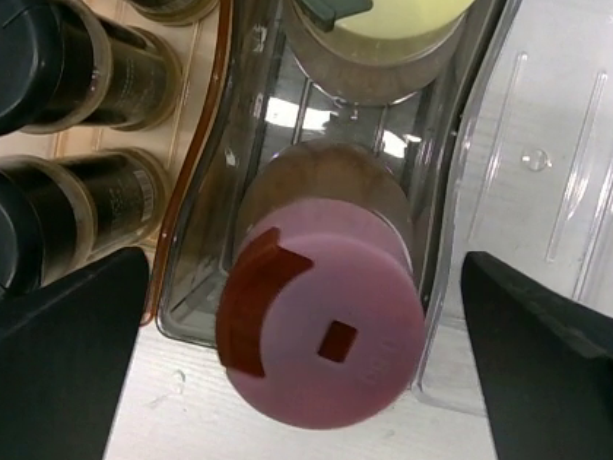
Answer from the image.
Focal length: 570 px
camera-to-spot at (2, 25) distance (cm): 12.5
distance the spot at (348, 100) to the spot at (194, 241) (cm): 7.8
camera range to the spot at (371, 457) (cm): 25.0
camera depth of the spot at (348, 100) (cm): 21.4
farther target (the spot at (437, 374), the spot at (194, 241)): spot at (437, 374)
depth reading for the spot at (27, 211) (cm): 13.9
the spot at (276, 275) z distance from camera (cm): 10.7
